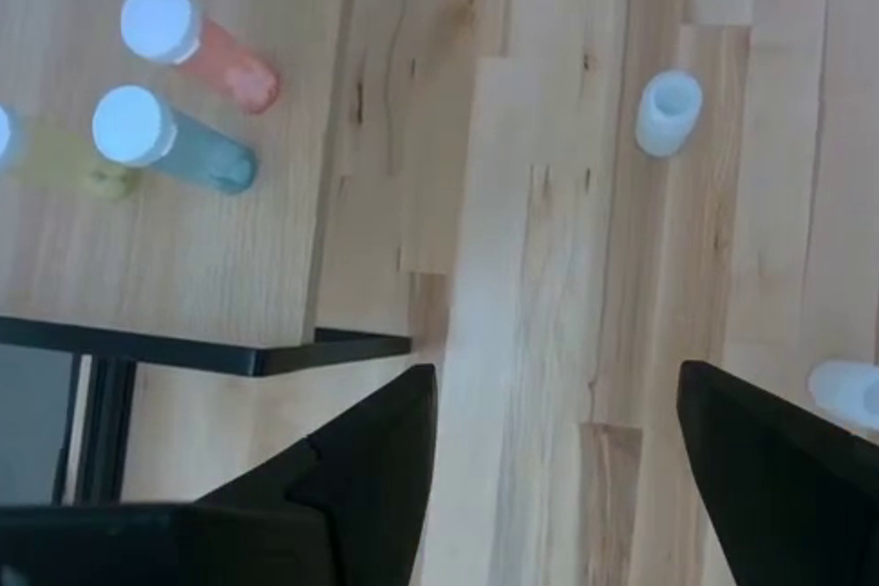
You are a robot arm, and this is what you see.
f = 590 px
Q: From the camera's view, which side of the gripper, right or left, is the same side the pale blue bottle at column 149, row 136 is on? Answer in JSON.
A: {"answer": "left"}
Q: If the frame were rotated by one half-turn, where would the small white-capped bottle at column 4, row 145 sit relative to the orange-bodied bottle at column 174, row 37, left or right? Answer in JSON.
A: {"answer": "right"}
Q: Looking from the bottom of the picture upward, is the orange-bodied bottle at column 174, row 37 seen earlier than the pale blue bottle at column 149, row 136? Answer in JSON.
A: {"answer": "no"}
Q: With the camera turned upside down around its lens axis, which side of the small white-capped bottle at column 4, row 145 would the orange-bodied bottle at column 174, row 37 be on, left or right? Answer in JSON.
A: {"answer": "left"}
